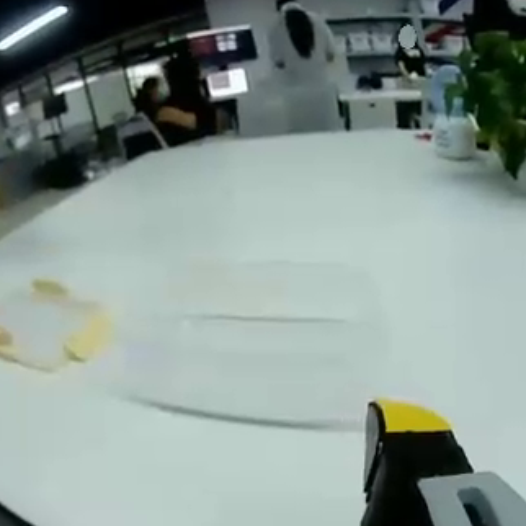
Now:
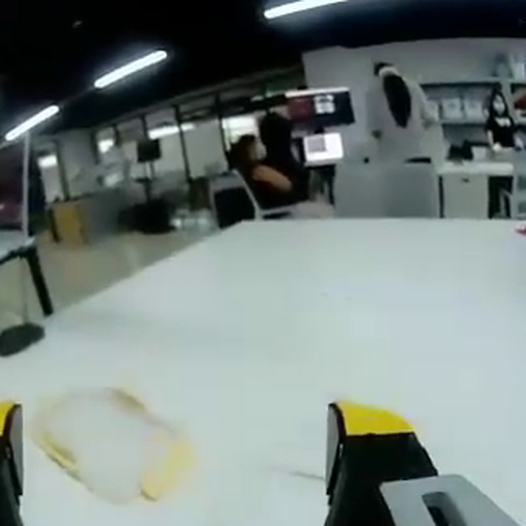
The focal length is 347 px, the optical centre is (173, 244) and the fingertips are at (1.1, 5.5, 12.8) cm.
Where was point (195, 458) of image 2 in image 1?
[116, 322]
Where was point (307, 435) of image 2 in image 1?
[225, 291]
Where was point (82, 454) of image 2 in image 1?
[15, 340]
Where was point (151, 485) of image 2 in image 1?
[80, 351]
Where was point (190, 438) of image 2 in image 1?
[112, 309]
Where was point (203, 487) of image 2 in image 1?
[126, 342]
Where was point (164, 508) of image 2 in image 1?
[92, 365]
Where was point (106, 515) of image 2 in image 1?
[43, 382]
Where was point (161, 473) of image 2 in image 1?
[88, 340]
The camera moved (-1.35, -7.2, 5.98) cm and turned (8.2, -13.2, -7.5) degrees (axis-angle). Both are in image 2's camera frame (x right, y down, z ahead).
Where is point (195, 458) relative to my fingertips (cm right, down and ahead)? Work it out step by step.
Match in image 1: (116, 322)
Lens distortion: too large to triangulate
Depth by eye ≈ 27.5 cm
Right of the camera ≈ 2.0 cm
Down from the camera ≈ 19.6 cm
From the fingertips = (right, down, depth) - fingertips = (2.0, 19.6, 27.5) - (1.1, 5.5, 12.8) = (0.9, 14.1, 14.7) cm
Between the fingers? no
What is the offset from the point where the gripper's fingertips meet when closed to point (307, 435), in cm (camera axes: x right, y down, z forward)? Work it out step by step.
Match in image 1: (225, 291)
Lens distortion: too large to triangulate
Depth by eye ≈ 27.1 cm
Right of the camera ≈ 12.6 cm
Down from the camera ≈ 17.8 cm
From the fingertips = (right, down, depth) - fingertips = (12.6, 17.8, 27.1) - (1.1, 5.5, 12.8) = (11.5, 12.3, 14.3) cm
Between the fingers? no
